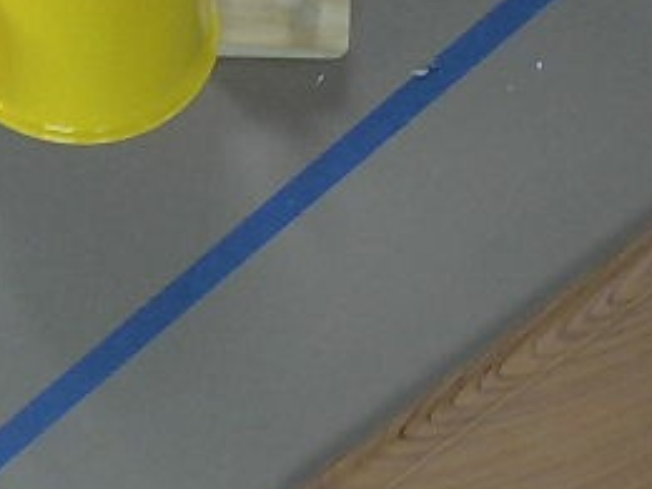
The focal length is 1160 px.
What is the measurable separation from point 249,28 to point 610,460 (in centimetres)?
16.3

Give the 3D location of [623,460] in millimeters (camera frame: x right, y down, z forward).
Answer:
(86, 62, 342)

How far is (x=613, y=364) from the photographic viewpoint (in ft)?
1.120

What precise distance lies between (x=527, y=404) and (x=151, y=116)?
0.138 m

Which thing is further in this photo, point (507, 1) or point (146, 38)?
point (507, 1)

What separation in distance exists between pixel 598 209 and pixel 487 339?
0.170 ft

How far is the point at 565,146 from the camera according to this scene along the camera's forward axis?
355mm

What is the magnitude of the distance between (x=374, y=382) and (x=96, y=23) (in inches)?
5.85

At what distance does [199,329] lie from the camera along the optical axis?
363 millimetres

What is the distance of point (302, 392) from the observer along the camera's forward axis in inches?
14.19

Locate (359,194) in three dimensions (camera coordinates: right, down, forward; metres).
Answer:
(0.010, -0.016, 0.359)

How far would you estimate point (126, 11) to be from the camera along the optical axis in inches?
10.36

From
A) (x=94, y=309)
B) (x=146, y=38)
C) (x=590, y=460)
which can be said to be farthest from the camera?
(x=94, y=309)

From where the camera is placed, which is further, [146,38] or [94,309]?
[94,309]

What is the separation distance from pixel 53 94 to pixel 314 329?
0.381 ft

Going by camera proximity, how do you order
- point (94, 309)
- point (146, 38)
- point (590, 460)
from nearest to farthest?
point (146, 38) < point (590, 460) < point (94, 309)

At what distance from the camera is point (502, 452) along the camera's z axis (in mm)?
345

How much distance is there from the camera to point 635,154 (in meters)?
0.353

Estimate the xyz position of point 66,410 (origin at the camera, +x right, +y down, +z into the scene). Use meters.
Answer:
(-0.081, 0.052, 0.366)

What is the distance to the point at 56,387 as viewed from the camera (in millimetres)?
366

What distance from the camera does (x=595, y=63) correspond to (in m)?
0.354

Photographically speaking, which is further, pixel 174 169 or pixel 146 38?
pixel 174 169

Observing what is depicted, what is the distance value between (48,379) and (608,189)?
18.3 centimetres
